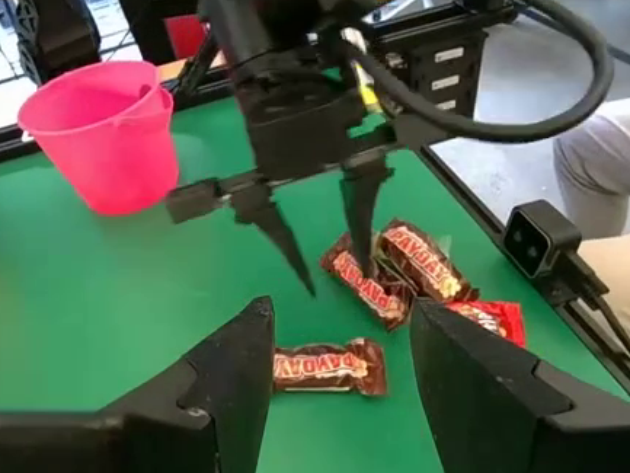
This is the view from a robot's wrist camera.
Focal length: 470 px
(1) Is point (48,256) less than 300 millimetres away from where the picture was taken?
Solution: No.
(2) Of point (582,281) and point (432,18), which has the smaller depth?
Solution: Point (582,281).
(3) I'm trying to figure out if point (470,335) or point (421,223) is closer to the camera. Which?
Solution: Point (470,335).
